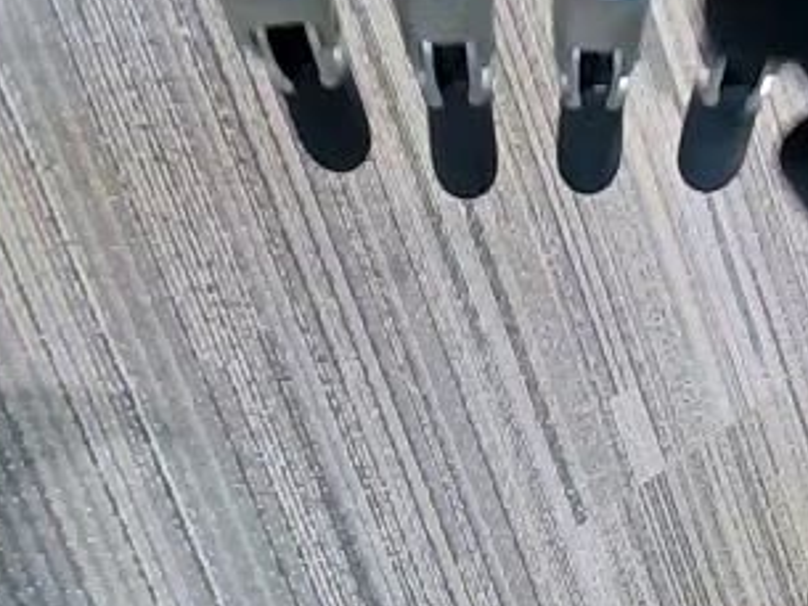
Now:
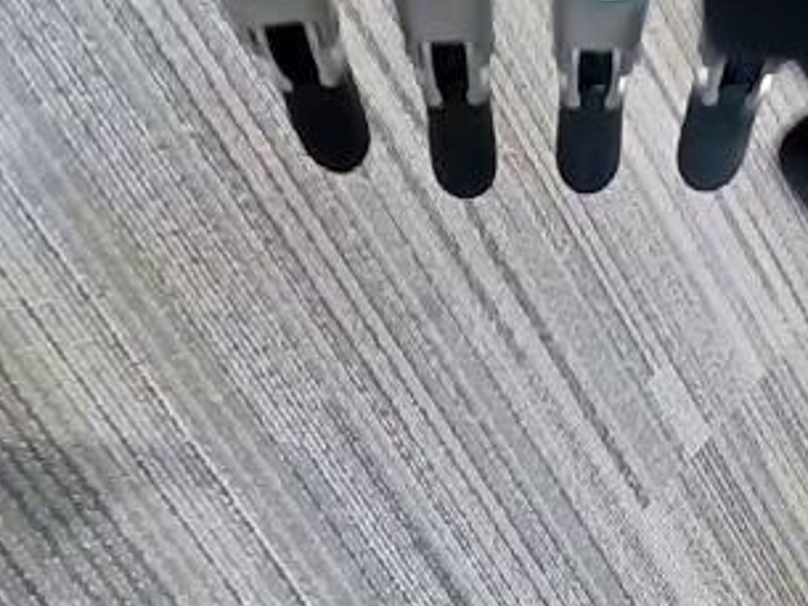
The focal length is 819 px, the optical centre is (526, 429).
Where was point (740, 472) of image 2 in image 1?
[688, 513]
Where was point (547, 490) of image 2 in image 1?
[479, 481]
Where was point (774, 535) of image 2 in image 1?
[711, 586]
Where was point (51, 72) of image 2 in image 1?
out of view
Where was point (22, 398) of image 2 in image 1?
out of view
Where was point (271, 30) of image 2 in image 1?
on the gripper
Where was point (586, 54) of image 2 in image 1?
on the gripper
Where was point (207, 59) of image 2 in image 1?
out of view
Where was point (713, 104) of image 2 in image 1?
on the gripper
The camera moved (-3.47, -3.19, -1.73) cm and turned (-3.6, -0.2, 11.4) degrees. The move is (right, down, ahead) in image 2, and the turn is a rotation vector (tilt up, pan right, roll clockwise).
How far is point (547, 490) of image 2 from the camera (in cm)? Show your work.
In image 1: (479, 481)
Lens distortion: small
With the camera's turn undone = (479, 481) rotated by (3.6, 0.2, -11.4) degrees = (488, 438)
Parallax in x = 488 − 547 = -59 px
Pixels from centre = 488 − 526 = -38 px
Depth = (focal length × move right − pixels from centre × move ahead) / parallax = (819 × (-3.47) − (-38) × (-1.73)) / (-59) = (-2841.93 − 65.74) / (-59) = -2907.67 / (-59) = 49.3 cm
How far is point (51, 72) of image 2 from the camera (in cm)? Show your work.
In image 1: out of view, so can't triangulate
Depth ≈ 36.1 cm
